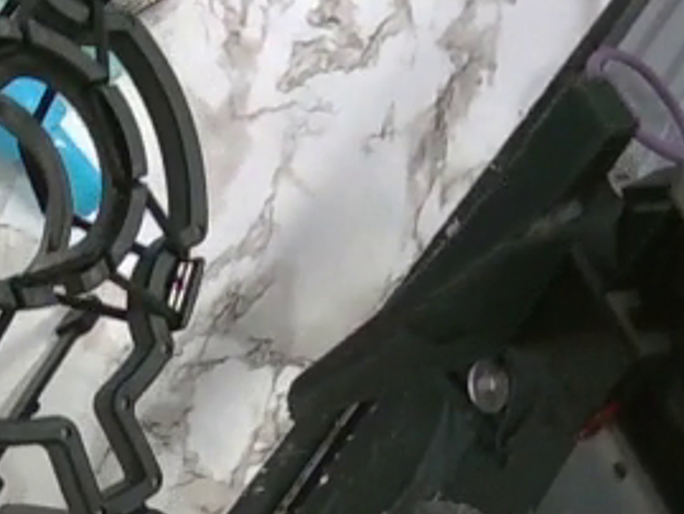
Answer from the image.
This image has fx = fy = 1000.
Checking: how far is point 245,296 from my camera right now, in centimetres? 45.6 centimetres
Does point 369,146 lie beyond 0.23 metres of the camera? yes
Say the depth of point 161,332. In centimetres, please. 20.5 centimetres
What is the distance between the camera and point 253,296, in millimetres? 459 millimetres
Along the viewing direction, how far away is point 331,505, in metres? 0.471 metres
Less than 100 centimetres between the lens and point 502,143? yes
